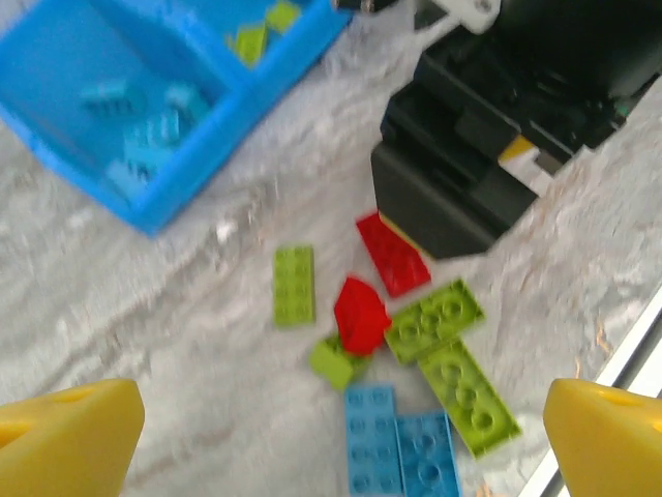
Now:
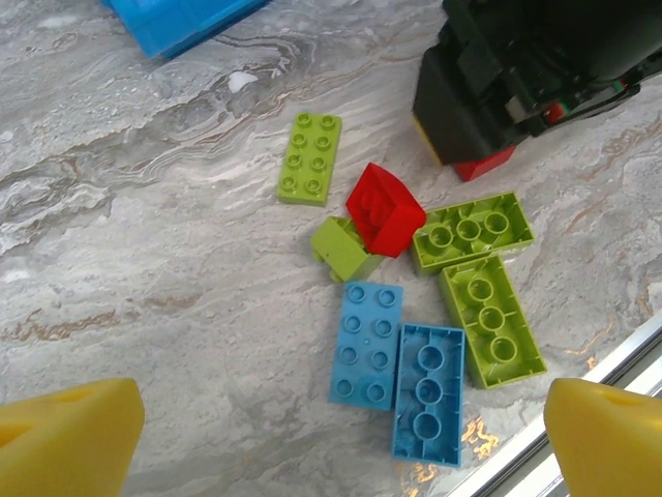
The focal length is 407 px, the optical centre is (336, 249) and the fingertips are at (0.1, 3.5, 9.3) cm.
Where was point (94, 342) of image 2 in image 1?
[161, 487]
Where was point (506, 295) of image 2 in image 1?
[475, 373]
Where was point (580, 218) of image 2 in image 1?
[529, 277]
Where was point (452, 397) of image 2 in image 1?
[450, 474]
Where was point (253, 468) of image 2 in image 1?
out of view
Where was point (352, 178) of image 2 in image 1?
[331, 293]
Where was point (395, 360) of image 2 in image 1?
[396, 451]
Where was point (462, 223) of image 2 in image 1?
[424, 313]
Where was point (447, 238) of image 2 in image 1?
[415, 330]
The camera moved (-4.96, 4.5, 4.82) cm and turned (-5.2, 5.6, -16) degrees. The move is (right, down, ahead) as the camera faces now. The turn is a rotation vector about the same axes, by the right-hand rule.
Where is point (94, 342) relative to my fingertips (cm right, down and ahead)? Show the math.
Match in image 1: (161, 487)
Lens distortion: small
With the camera's turn undone = (161, 487) rotated by (5.2, -5.6, 16) degrees = (65, 389)
Shift in y = 389 - 342 = 47 px
Pixels from centre = 389 - 249 = 140 px
Depth = (focal length * move down - pixels from centre * move ahead) / shift = (407 * 4.5 - 140 * 4.82) / 47 = (1831.5 - 674.8) / 47 = 1156.7 / 47 = 24.6 cm
Right of the camera = (x - centre x) * depth / focal length = (94 - 336) * 24.6 / 407 = -14.6 cm
Down from the camera = (y - centre y) * depth / focal length = (342 - 249) * 24.6 / 407 = 5.6 cm
From the fingertips = (right, down, depth) - fingertips = (-14.6, 5.6, 24.6) - (0.1, 3.5, 9.3) = (-14.7, 2.1, 15.3) cm
Between the fingers? no
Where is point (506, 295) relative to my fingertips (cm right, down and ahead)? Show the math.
Match in image 1: (475, 373)
Lens distortion: small
With the camera's turn undone = (475, 373) rotated by (5.2, -5.6, 16) degrees = (397, 358)
Shift in x = 397 - 506 = -109 px
Pixels from centre = 397 - 336 = 61 px
Depth = (focal length * move right - pixels from centre * move ahead) / shift = (407 * (-4.96) - 61 * 4.82) / (-109) = (-2018.72 - 294.02) / (-109) = -2312.74 / (-109) = 21.2 cm
Right of the camera = (x - centre x) * depth / focal length = (506 - 336) * 21.2 / 407 = 8.9 cm
Down from the camera = (y - centre y) * depth / focal length = (295 - 249) * 21.2 / 407 = 2.4 cm
From the fingertips = (right, down, depth) - fingertips = (8.9, 2.4, 21.2) - (0.1, 3.5, 9.3) = (8.8, -1.1, 11.9) cm
Between the fingers? no
